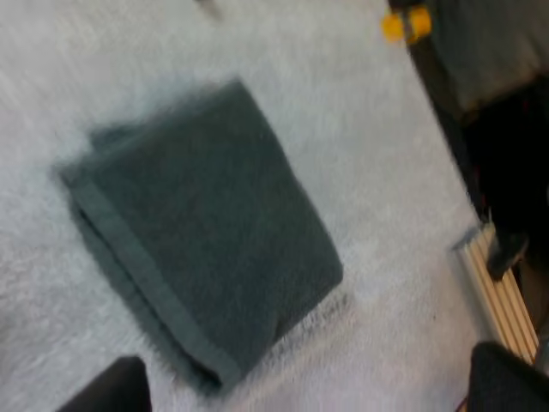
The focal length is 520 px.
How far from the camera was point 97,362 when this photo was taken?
29.5cm
